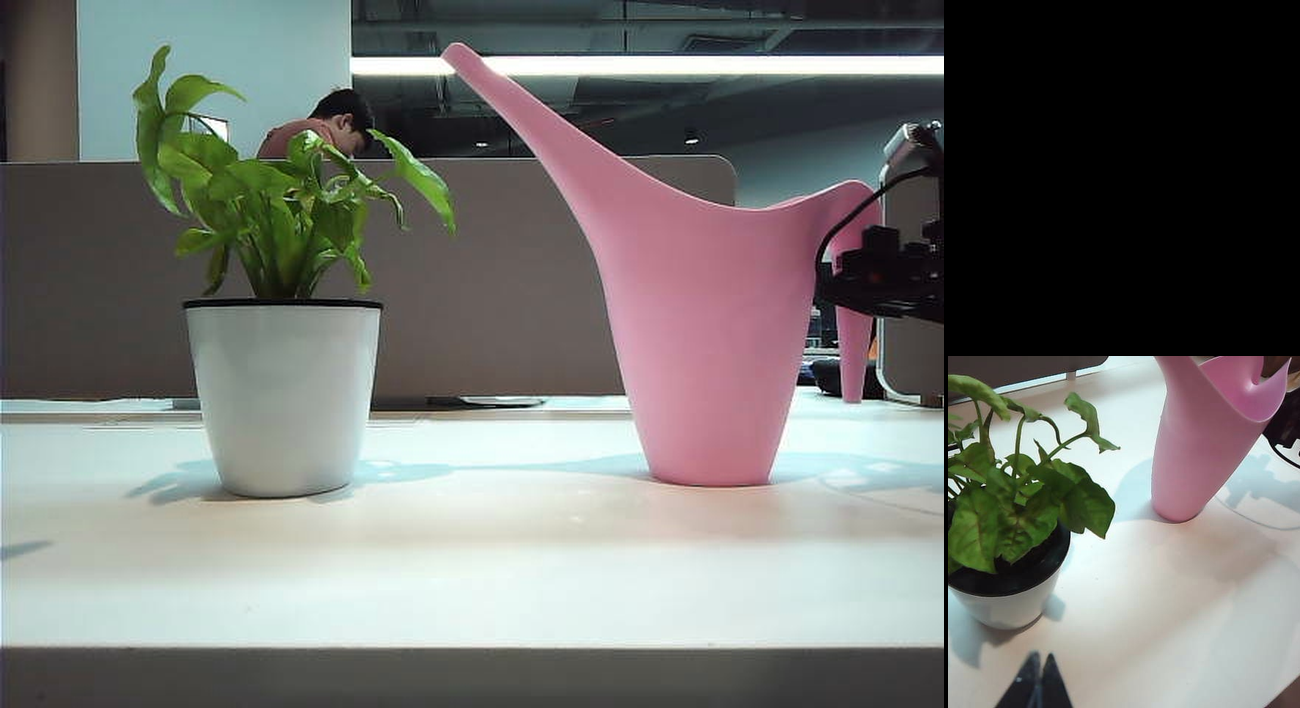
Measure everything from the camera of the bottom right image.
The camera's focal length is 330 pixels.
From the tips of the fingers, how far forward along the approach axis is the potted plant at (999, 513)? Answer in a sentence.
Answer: Projected onto the approach axis, the distance from the fingertips to the potted plant at (999, 513) comes to 141mm.
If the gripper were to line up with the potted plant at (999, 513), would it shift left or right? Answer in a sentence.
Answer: To line up with the potted plant at (999, 513), the gripper must shift left.
